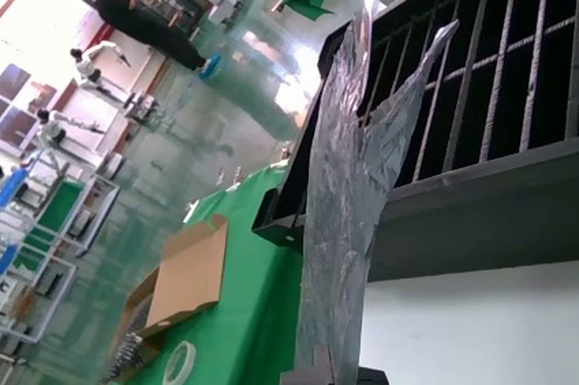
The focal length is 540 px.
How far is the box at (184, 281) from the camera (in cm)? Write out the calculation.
Actual size ≈ 44.0 cm
Opposite edges: (115, 381), (227, 221)
Size in the image = sqrt((227 - 115)^2 + (381 - 221)^2) = 195 px
Depth = focal length * actual size / size in the image = 540 * 44.0 / 195 = 121.8 cm
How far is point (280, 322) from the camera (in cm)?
93.8
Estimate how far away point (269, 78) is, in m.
4.237
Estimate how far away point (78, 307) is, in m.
5.361
